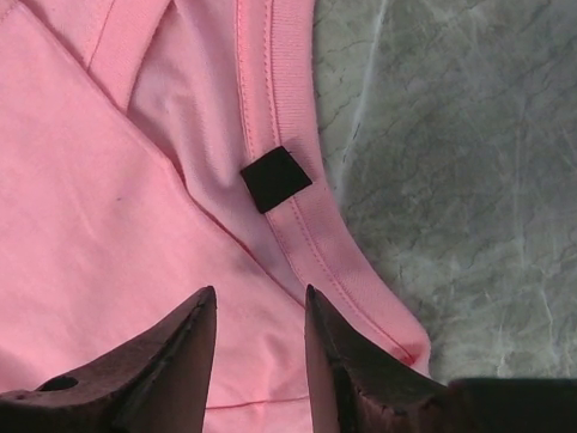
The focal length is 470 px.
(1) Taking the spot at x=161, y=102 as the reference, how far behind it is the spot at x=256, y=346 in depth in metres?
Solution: 0.027 metres
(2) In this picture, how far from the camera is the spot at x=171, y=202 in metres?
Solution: 0.160 metres
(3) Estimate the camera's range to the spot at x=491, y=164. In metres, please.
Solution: 0.148 metres
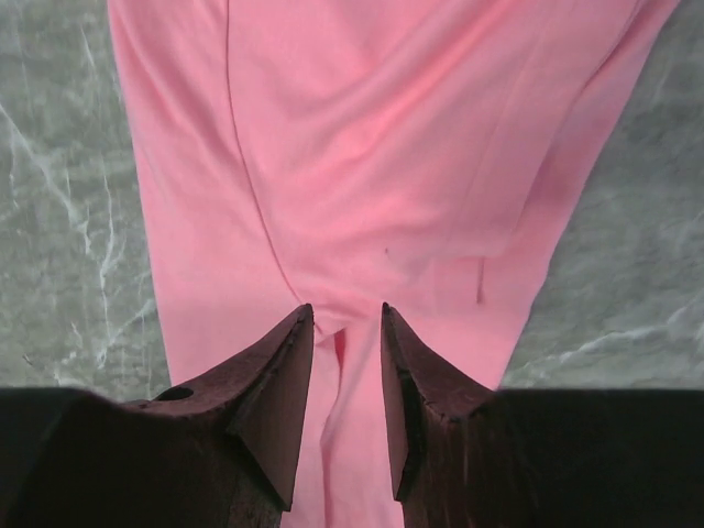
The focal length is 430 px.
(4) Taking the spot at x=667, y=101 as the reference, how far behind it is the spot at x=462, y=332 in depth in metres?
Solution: 0.062 metres
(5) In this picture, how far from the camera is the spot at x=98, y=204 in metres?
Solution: 0.237 metres
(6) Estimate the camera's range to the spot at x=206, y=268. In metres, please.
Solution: 0.243 metres
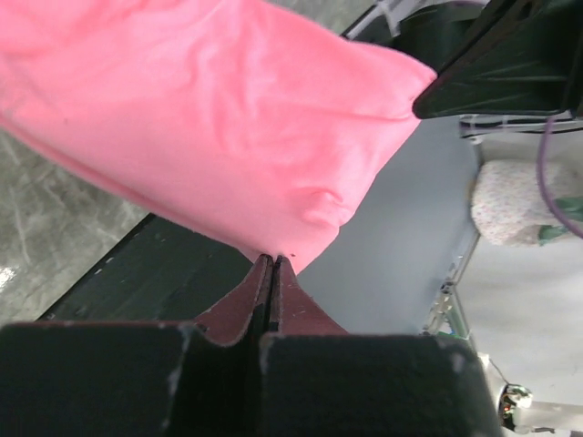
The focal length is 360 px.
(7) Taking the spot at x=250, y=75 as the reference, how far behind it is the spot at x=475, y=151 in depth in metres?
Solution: 0.533 metres
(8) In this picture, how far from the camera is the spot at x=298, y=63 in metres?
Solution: 0.243 metres
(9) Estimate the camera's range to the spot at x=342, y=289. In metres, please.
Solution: 0.479 metres
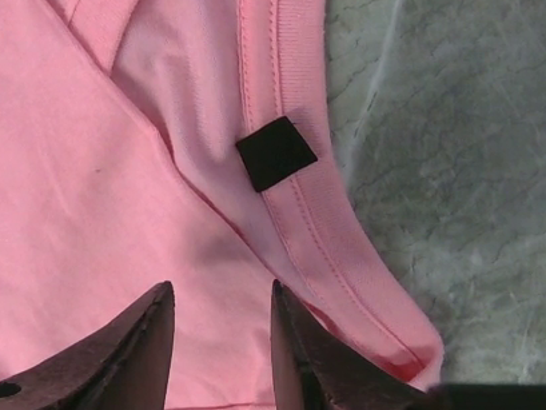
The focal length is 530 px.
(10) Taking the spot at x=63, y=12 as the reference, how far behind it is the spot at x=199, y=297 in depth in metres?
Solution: 0.024 metres
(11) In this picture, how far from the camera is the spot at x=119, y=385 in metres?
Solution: 0.085 metres
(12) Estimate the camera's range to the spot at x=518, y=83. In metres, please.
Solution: 0.140 metres
